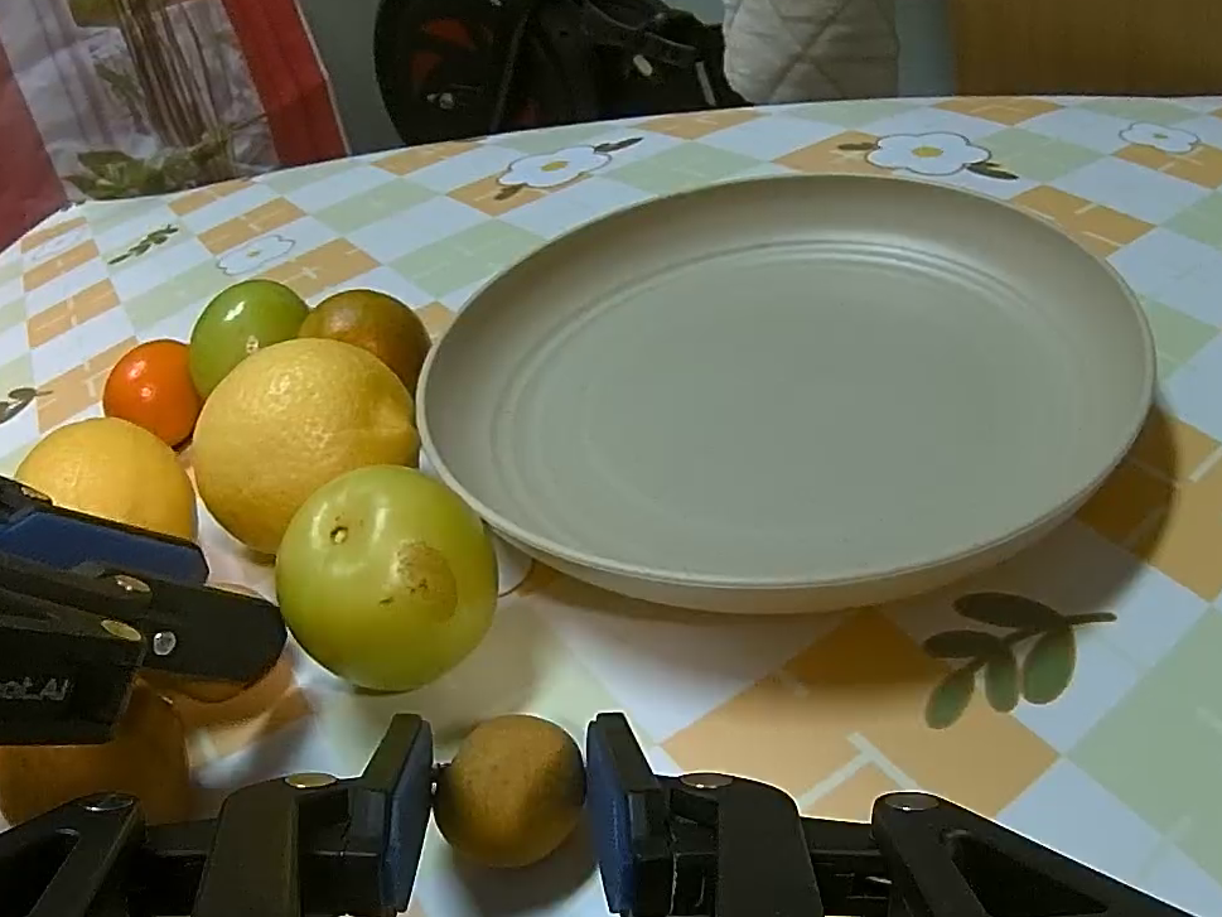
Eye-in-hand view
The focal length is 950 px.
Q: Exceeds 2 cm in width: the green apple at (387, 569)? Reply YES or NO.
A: YES
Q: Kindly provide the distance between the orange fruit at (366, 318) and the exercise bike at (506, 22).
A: The distance is about 106.8 cm.
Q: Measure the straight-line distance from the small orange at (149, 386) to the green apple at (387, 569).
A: My estimate is 16.4 cm.
